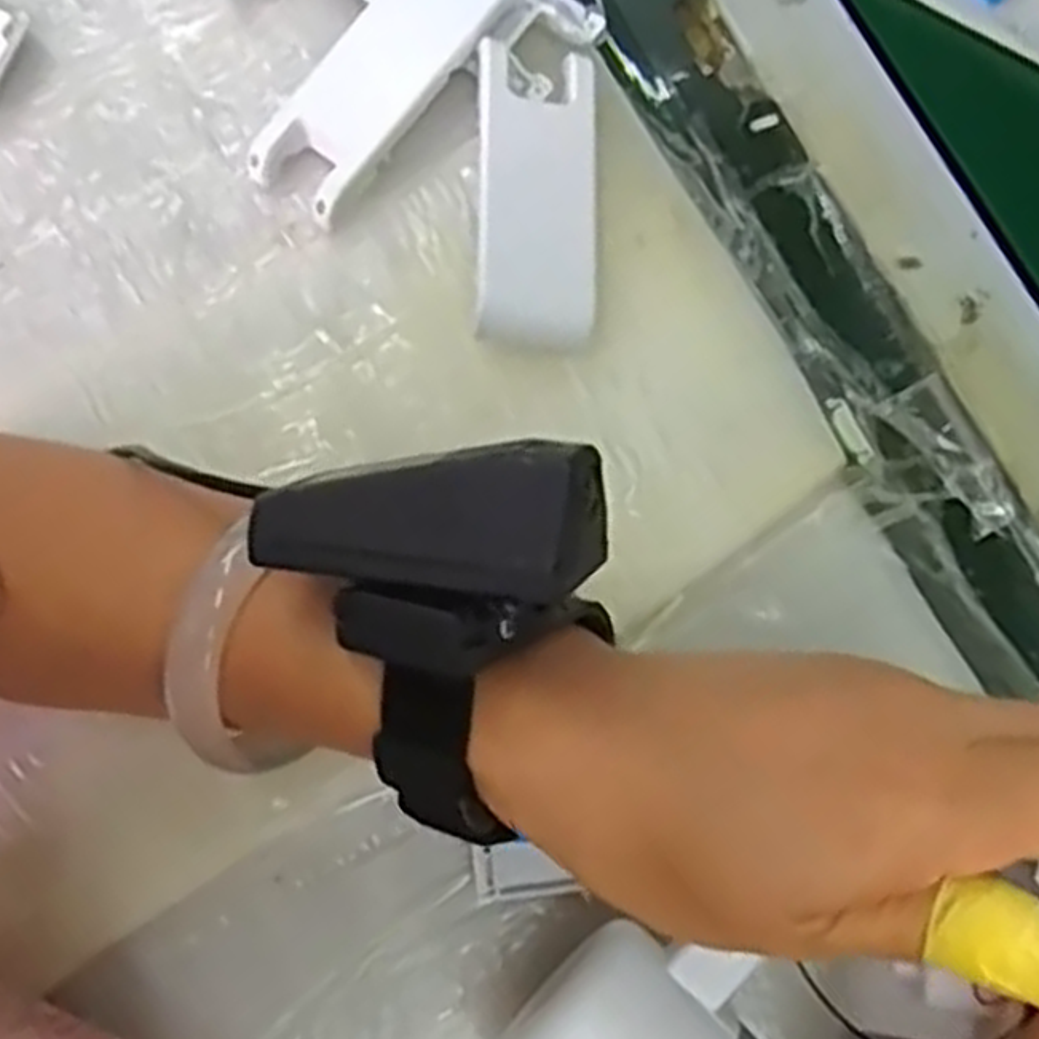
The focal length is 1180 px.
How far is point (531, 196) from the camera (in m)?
0.369
